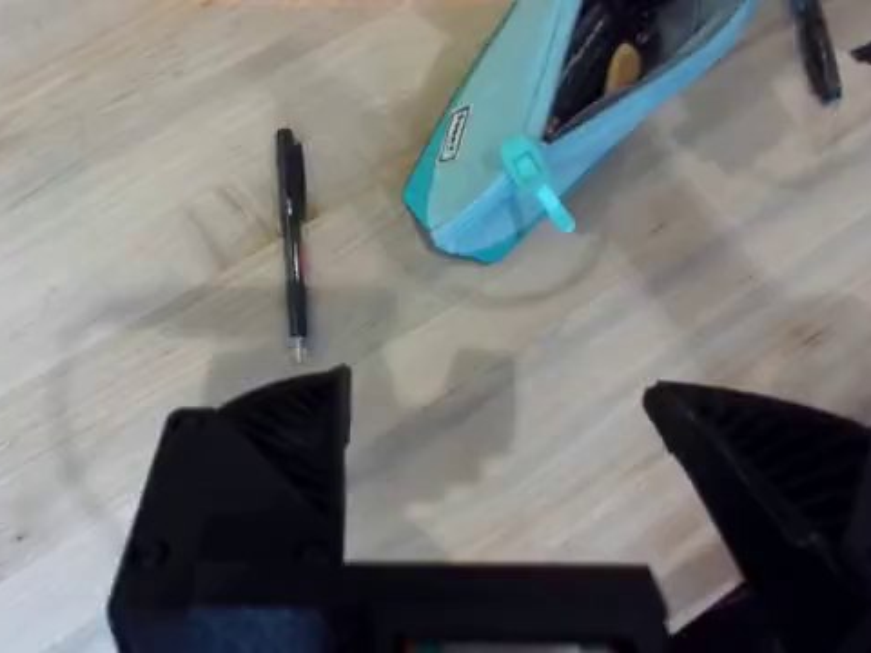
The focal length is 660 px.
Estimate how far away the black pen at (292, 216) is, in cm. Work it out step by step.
Actual size ≈ 14.2 cm
Endpoints: (290, 129), (296, 361)
Apparent size = sqrt((296 - 290)^2 + (361 - 129)^2) = 232 px
Distance = focal length * actual size / apparent size = 660 * 14.2 / 232 = 40.4 cm
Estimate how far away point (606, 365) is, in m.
0.442
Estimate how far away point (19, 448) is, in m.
0.384
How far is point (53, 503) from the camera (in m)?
0.387
